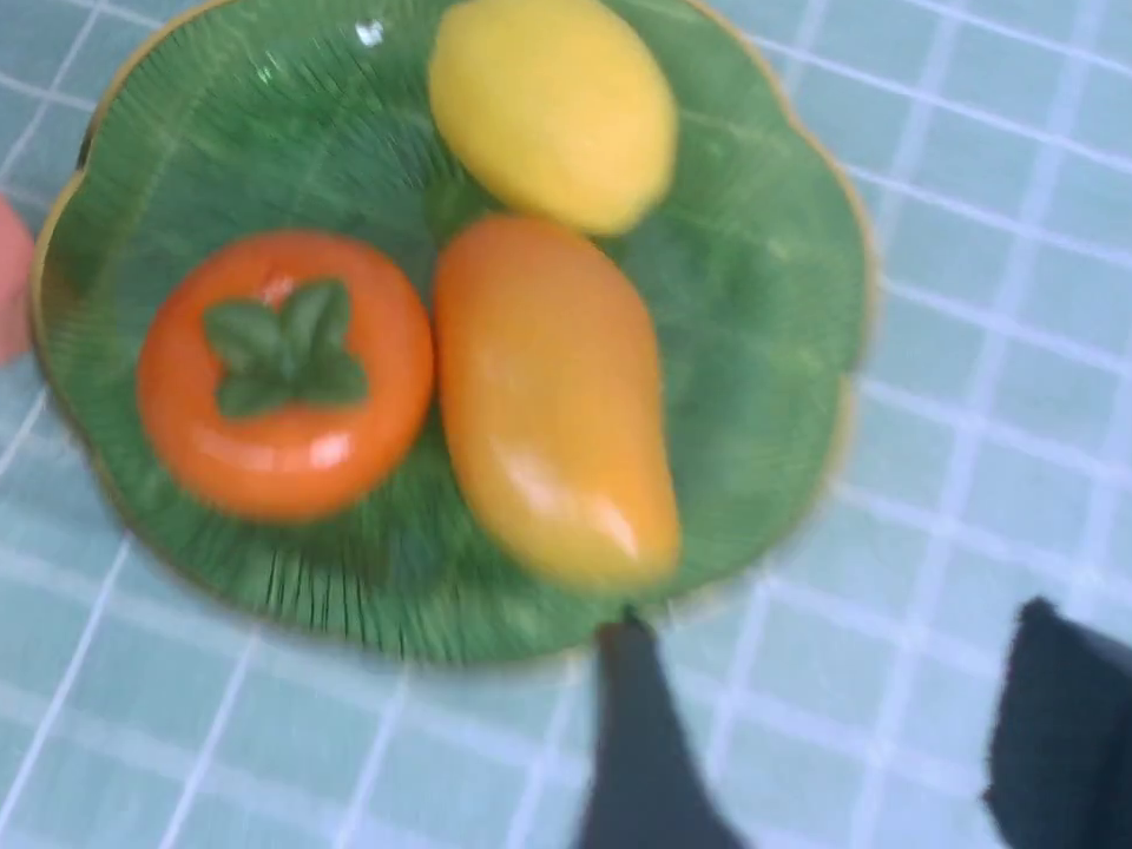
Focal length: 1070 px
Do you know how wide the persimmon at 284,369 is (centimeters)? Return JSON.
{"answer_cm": 8.6}
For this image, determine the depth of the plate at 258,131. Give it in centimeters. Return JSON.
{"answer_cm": 37.8}
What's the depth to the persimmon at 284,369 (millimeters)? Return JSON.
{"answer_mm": 300}
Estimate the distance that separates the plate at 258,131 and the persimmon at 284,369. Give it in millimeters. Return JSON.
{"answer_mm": 120}
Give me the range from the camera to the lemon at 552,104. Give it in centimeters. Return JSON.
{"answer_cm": 31.1}
